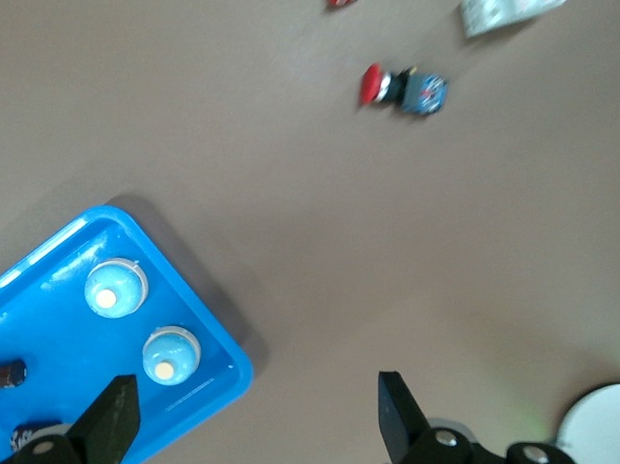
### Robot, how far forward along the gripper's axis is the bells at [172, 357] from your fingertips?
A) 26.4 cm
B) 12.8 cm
A) 26.4 cm

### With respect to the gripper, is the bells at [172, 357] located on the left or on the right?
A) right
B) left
B) left

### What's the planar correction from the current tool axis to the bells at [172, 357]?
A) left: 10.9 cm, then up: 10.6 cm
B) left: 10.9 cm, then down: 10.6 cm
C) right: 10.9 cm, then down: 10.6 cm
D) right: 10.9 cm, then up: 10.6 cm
B) left: 10.9 cm, then down: 10.6 cm

